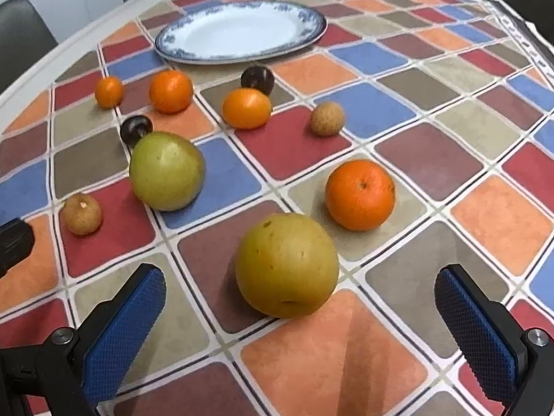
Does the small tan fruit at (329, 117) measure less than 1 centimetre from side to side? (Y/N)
N

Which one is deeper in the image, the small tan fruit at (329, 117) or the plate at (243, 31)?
the plate

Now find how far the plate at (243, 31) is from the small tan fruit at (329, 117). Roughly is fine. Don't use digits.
twenty-three centimetres

